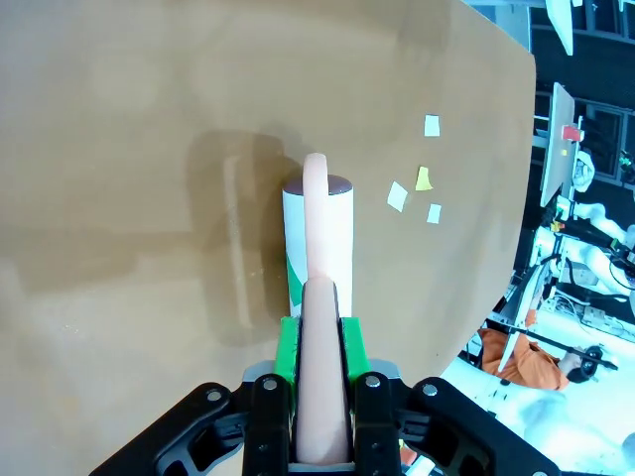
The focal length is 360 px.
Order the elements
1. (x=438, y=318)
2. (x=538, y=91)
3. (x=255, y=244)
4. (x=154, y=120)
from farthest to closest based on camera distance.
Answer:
(x=538, y=91), (x=438, y=318), (x=255, y=244), (x=154, y=120)

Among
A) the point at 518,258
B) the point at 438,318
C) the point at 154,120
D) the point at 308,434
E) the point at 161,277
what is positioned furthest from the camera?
the point at 518,258

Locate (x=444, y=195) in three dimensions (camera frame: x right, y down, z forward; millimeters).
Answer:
(146, -55, 394)

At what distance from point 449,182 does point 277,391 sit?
36.1cm

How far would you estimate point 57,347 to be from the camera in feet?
0.45

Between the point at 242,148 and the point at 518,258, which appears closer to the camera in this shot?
the point at 242,148

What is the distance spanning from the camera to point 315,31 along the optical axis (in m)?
0.20

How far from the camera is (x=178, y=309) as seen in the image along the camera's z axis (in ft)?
0.61

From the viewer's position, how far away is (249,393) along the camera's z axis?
0.330 feet

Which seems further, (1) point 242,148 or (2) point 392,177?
(2) point 392,177

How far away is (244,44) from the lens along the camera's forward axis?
0.17m

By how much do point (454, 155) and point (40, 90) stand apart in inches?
15.56

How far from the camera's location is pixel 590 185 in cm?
325.7

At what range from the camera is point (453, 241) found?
1.477 ft

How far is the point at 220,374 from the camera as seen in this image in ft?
0.72

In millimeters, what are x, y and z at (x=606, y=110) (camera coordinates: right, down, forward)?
(3283, -1508, 2916)

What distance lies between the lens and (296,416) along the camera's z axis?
97mm

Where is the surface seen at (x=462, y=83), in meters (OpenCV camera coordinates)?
(0.169, -0.185, 0.366)

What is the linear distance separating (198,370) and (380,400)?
0.15 m

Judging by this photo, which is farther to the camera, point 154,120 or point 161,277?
point 161,277

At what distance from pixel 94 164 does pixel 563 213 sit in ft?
8.42

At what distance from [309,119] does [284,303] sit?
125 millimetres

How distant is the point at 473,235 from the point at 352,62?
1.215ft
